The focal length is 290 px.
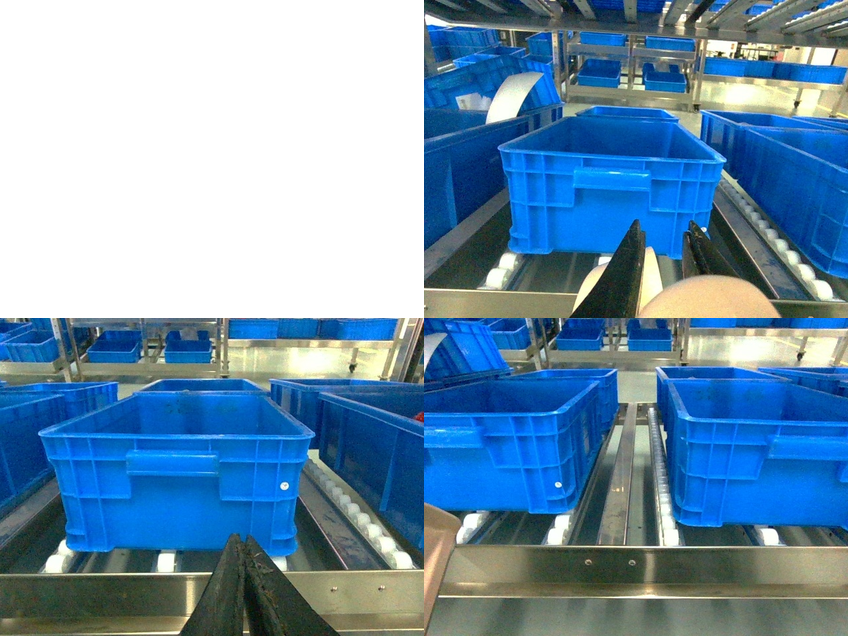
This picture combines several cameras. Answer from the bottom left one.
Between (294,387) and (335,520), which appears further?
(294,387)

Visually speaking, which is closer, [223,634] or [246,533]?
[223,634]

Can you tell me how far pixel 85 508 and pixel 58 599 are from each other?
0.359 ft

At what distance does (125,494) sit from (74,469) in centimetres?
6.7

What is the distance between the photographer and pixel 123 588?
32.1 centimetres

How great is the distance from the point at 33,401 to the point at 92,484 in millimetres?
380

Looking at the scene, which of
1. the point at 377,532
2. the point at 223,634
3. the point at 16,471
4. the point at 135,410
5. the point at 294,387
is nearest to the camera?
the point at 223,634

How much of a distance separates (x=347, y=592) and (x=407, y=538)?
161 mm

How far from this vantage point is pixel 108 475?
352mm

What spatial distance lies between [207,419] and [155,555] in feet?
1.445

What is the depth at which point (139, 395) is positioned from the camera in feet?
2.418

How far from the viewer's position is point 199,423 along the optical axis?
0.760m

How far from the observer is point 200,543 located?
386mm

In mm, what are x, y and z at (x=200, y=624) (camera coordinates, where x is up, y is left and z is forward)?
(-32, 2, 63)

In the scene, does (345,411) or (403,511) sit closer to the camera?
(403,511)

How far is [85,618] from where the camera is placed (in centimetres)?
33.9

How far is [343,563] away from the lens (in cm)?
38.6

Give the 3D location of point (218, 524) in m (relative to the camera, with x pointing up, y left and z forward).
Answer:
(-0.061, -0.008, 0.369)

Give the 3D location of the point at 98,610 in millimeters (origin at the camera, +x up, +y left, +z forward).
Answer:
(-155, 132, 334)

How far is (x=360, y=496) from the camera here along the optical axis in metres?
0.603

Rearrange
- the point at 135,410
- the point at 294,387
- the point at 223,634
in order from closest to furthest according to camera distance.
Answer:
1. the point at 223,634
2. the point at 135,410
3. the point at 294,387

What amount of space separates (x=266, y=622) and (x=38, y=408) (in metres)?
0.696

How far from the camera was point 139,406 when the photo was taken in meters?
0.737
